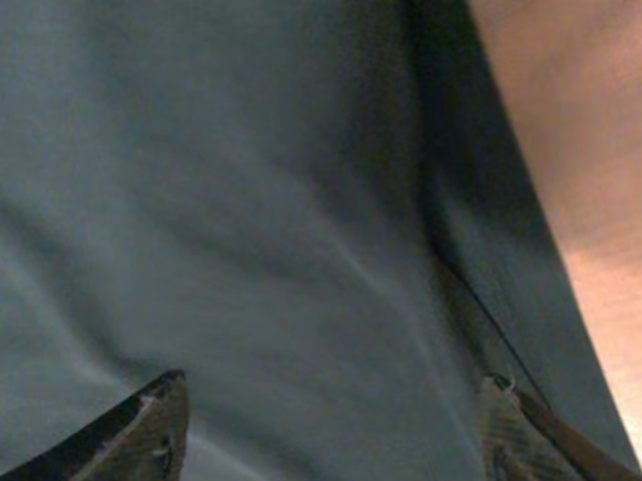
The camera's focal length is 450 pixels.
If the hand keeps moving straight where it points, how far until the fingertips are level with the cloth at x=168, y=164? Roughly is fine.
roughly 9 centimeters
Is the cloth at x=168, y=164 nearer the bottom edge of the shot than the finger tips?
no
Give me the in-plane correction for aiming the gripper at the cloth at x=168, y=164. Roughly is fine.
left: 6 centimeters and up: 3 centimeters
